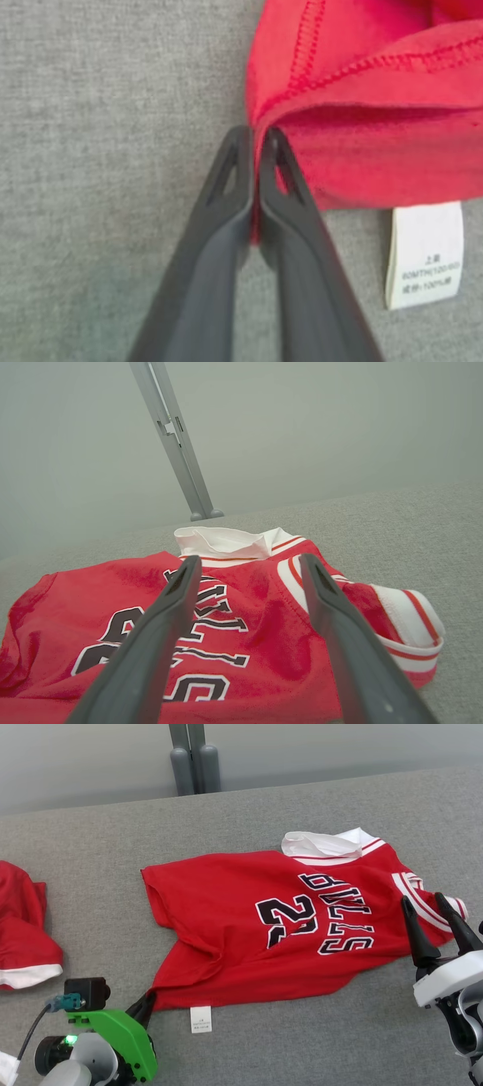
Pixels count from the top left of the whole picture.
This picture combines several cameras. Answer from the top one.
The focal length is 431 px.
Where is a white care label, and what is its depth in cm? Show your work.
Location: (425, 253)
Edges: (424, 205), (424, 303)
Size in pixels = 303 − 205 = 98 px
Actual size ≈ 3.1 cm
Distance = focal length × actual size ÷ size in pixels = 431 × 3.1 ÷ 98 = 13.6 cm
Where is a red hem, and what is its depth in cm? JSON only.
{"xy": [384, 77], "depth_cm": 12.2}
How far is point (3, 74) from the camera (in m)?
0.113
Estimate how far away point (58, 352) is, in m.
0.100
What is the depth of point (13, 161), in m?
0.108
